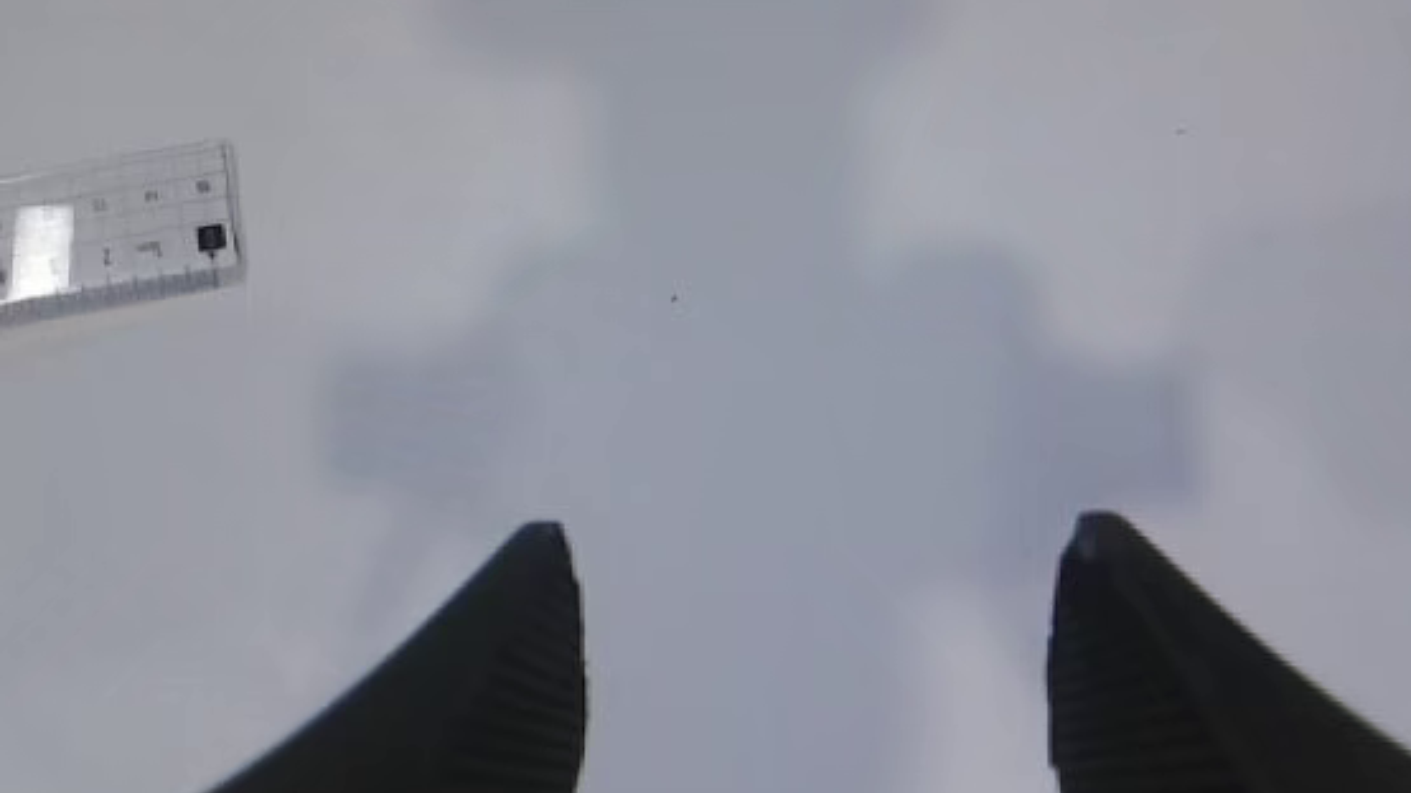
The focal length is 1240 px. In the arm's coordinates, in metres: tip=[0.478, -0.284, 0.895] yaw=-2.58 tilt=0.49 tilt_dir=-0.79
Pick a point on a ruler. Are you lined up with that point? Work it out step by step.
Ruler: at (115, 230)
Spot straight below the gripper: (863, 462)
Offset right in the picture ≈ -0.149 m
Offset up in the picture ≈ 0.045 m
Picture right, in the arm's axes = (cos(yaw), sin(yaw)) = (cos(-2.58), sin(-2.58)) = (-0.846, -0.533)
Picture up, in the arm's axes = (-sin(yaw), cos(yaw)) = (0.533, -0.846)
Move = offset right · picture right + offset up · picture up = -0.149 · (-0.846, -0.533) + 0.045 · (0.533, -0.846) = (0.150, 0.041) m
Goal = tip + move = (0.478, -0.284) + (0.150, 0.041) = (0.628, -0.243) m
Distance to move = √(0.150² + 0.041²) = 0.156 m
Lined up (within 0.02 m)? 0.156 ≥ 0.02, so no
